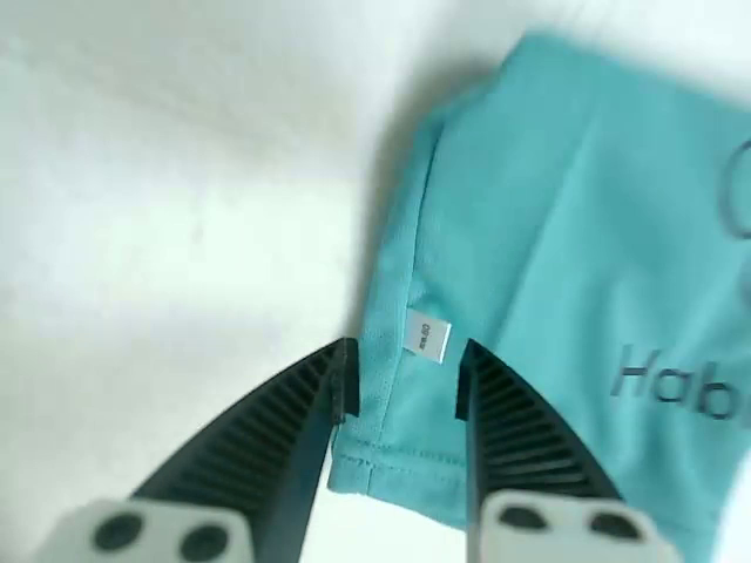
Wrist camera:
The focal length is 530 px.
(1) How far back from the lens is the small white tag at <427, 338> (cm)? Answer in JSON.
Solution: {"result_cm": 16.8}
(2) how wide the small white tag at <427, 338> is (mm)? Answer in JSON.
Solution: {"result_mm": 14}
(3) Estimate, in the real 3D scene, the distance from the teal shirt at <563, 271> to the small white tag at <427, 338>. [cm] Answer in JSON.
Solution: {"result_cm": 4.6}
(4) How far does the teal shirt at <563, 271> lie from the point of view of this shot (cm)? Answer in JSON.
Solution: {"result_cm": 16.1}
